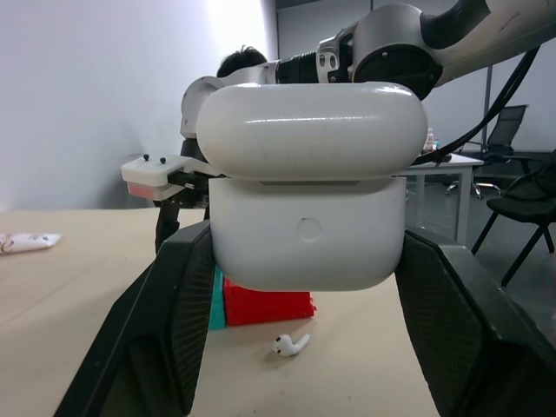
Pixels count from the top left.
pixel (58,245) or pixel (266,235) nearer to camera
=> pixel (266,235)
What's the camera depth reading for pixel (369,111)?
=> ~71 mm
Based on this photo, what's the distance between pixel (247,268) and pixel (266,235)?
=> ~10 mm
